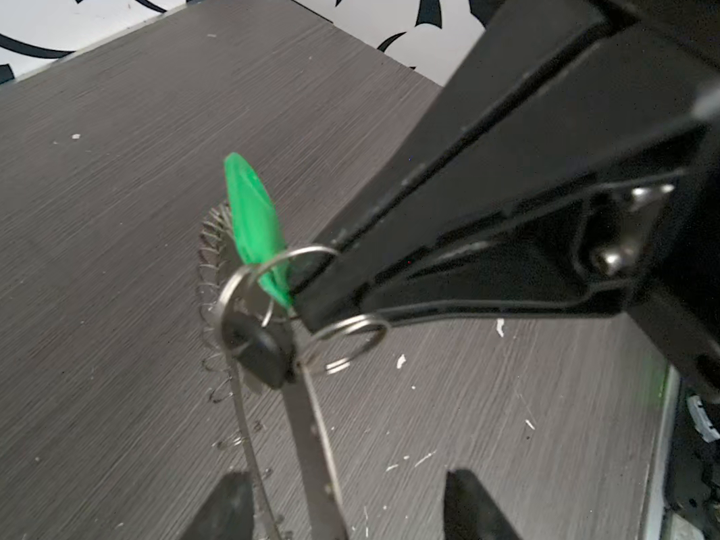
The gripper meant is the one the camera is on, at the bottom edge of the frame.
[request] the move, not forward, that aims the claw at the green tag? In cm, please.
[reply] left by 1.7, up by 4.4
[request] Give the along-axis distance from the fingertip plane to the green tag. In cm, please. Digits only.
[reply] 2.7
